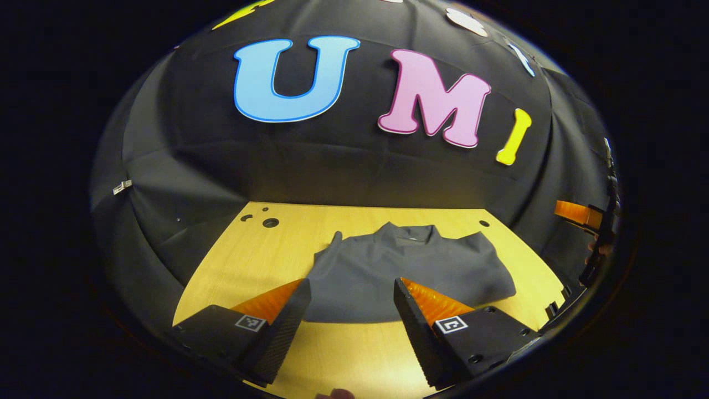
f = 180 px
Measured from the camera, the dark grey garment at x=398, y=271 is 38 cm away.
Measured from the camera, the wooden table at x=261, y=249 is 41 cm away.
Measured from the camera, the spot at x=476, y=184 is 61 cm away.
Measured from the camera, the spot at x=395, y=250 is 45 cm away.
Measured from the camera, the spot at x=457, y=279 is 35 cm away.
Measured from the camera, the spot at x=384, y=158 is 53 cm away.
